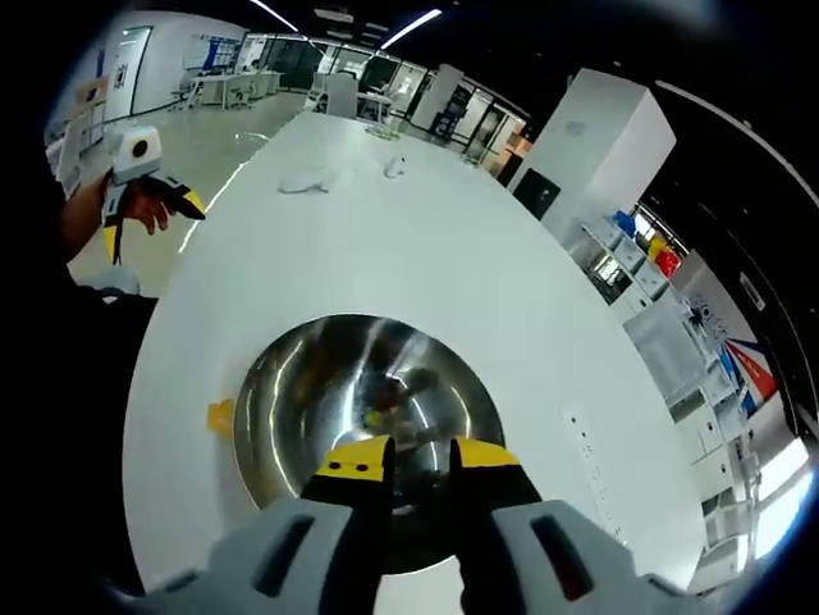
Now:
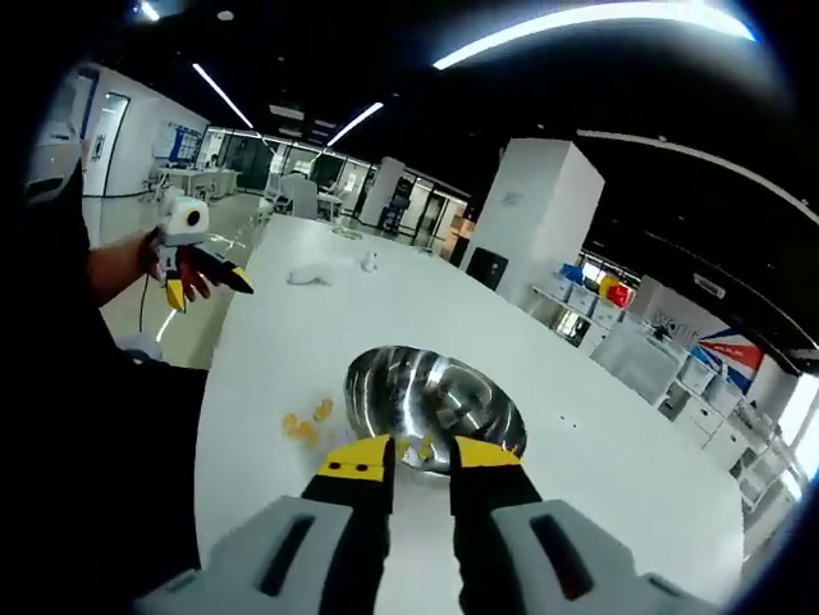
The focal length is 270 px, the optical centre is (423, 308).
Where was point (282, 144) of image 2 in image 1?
[330, 45]
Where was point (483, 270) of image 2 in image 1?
[532, 194]
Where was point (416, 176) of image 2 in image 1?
[475, 86]
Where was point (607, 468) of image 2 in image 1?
[596, 499]
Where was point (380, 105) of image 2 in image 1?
[439, 12]
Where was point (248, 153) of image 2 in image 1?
[293, 55]
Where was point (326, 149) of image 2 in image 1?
[380, 51]
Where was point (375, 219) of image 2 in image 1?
[428, 123]
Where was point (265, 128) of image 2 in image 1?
[312, 31]
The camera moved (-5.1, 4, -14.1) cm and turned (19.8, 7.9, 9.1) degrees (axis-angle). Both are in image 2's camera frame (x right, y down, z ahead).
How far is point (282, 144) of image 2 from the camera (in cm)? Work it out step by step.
In image 1: (330, 45)
Lens distortion: too large to triangulate
Estimated depth ≈ 528.6 cm
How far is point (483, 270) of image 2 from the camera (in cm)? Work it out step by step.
In image 1: (532, 194)
Lens distortion: too large to triangulate
Estimated depth ≈ 301.7 cm
